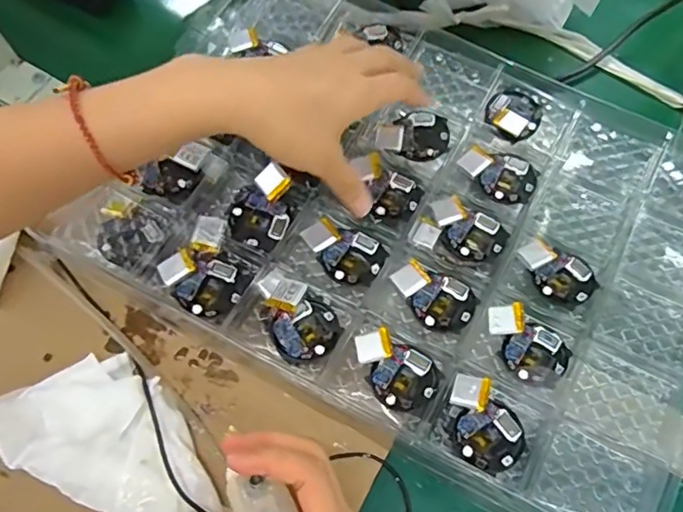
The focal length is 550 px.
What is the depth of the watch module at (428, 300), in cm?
37.0
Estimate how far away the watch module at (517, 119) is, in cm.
42.5
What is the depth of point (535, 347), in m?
0.358
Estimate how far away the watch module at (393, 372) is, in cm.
34.9
